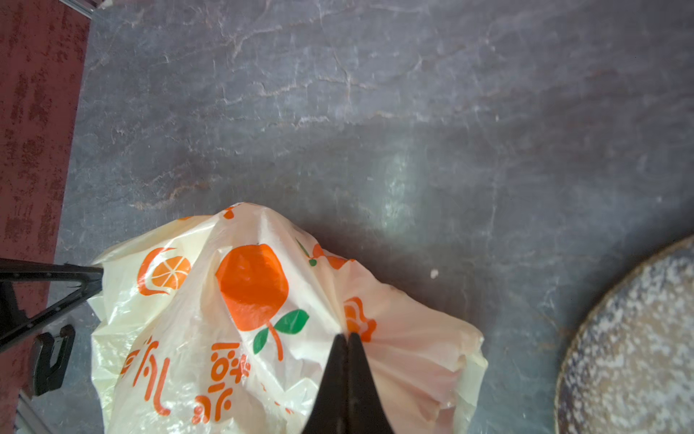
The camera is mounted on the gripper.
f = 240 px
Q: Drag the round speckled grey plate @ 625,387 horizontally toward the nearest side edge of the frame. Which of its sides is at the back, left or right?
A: left
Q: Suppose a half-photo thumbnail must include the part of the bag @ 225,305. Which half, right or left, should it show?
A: left
